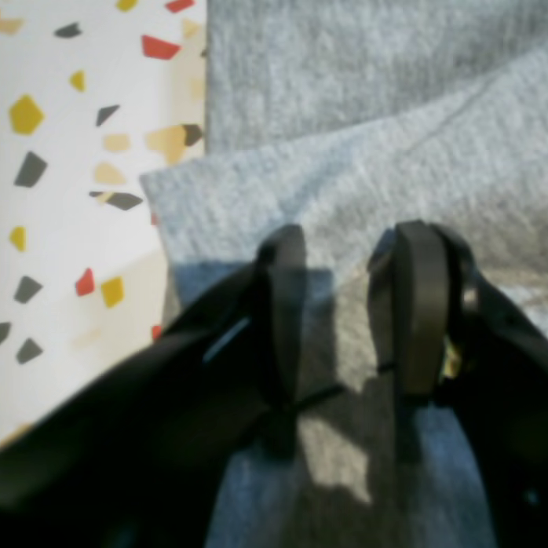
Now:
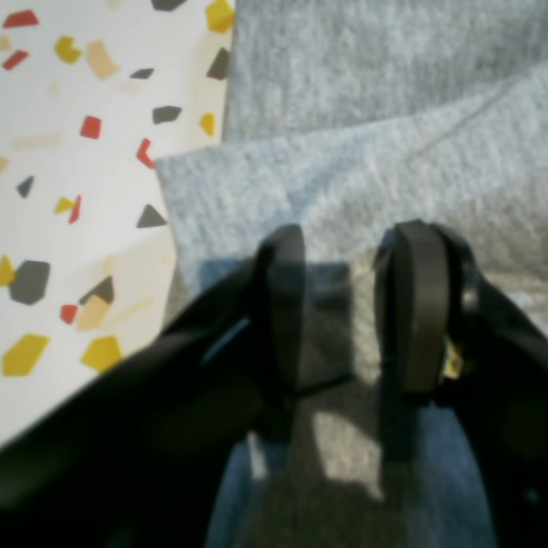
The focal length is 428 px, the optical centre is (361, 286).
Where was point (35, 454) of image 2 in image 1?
on the gripper
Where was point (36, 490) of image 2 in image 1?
on the gripper
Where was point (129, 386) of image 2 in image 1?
on the gripper
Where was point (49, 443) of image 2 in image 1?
on the gripper
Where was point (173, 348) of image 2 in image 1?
on the gripper
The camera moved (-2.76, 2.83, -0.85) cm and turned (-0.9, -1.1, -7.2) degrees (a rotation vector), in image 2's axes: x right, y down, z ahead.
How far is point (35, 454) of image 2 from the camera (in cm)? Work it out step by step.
Match in image 1: it moves with the camera, so can't triangulate
Depth by eye ≈ 5.3 cm
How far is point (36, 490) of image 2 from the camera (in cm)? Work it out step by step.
Match in image 1: it moves with the camera, so can't triangulate
Depth by eye ≈ 4.8 cm
